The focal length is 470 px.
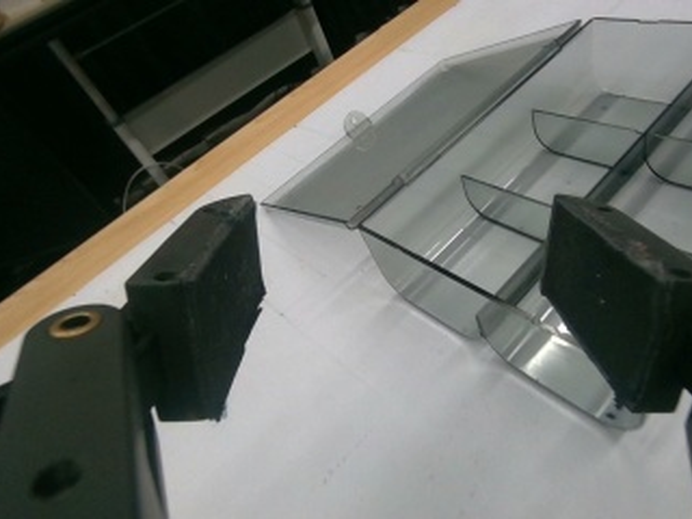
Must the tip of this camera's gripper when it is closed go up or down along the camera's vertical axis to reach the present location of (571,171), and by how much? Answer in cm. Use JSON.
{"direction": "up", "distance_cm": 4.1}

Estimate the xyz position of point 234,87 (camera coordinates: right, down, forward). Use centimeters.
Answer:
(-37.9, -59.2, 164.6)

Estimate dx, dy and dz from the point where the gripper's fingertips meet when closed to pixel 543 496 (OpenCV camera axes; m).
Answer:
(0.051, 0.080, 0.038)

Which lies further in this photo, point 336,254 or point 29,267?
point 29,267

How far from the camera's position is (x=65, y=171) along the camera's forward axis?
1413 mm

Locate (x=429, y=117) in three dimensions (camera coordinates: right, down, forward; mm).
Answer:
(58, -97, 318)

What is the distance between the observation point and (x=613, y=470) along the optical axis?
142 millimetres

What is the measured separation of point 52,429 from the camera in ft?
0.184

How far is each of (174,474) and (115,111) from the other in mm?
1489

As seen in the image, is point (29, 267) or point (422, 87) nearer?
point (422, 87)

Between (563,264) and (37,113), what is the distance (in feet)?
5.177

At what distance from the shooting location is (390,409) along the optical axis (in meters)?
0.186

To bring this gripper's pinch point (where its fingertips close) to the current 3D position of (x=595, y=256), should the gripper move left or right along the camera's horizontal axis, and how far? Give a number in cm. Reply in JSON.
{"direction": "right", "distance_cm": 3.6}

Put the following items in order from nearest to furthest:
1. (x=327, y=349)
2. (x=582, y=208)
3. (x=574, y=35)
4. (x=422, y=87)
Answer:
(x=582, y=208) < (x=327, y=349) < (x=574, y=35) < (x=422, y=87)

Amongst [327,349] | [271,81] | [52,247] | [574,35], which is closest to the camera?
[327,349]

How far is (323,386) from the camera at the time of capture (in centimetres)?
20.5

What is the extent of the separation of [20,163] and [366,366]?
1529 millimetres

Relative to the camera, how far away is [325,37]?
1.711 m

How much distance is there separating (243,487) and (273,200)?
183 millimetres

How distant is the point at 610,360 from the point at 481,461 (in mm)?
91

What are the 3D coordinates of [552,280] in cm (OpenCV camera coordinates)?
(4.8, 0.5, 10.6)

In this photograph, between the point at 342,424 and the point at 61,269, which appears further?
the point at 61,269

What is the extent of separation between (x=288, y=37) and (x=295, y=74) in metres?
0.202

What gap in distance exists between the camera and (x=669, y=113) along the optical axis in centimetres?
20.7

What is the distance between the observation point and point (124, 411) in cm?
5.8

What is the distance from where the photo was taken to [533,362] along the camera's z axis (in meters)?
0.172

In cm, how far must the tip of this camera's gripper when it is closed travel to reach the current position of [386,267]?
10.2
